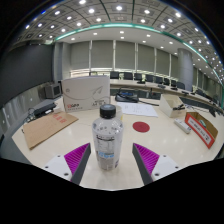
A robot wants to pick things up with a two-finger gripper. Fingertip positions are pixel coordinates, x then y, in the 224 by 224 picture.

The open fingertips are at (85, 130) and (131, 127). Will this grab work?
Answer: No

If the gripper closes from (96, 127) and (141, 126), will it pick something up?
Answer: No

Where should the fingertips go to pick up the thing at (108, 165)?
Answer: [[86, 121], [127, 123]]

